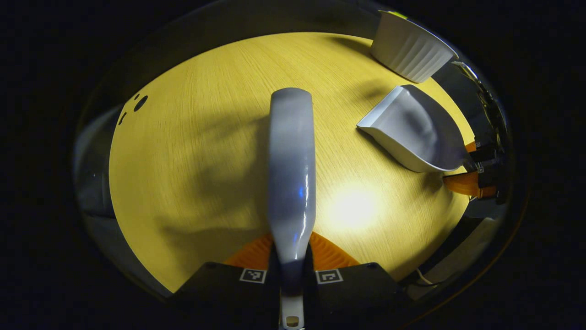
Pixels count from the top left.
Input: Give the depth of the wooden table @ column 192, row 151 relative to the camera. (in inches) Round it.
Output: The depth is 5 inches.
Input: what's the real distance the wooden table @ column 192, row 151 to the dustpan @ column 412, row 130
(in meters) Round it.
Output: Looks like 0.31 meters.
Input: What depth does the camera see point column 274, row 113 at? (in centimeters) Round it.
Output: Looks like 10 centimeters.
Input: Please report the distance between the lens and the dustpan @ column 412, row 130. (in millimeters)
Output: The dustpan @ column 412, row 130 sits about 169 millimeters away.
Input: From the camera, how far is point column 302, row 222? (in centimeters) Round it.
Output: Estimated at 9 centimeters.
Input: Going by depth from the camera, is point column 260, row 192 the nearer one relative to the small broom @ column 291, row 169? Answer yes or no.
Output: No.
